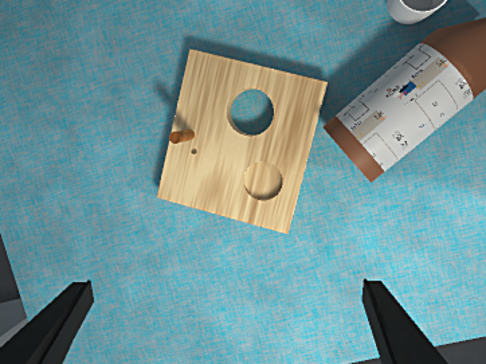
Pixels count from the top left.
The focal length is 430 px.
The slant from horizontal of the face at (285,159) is 0 deg.
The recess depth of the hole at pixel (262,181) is 0.8 cm.
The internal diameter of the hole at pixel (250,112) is 4.5 cm.
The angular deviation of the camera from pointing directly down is 14 deg.
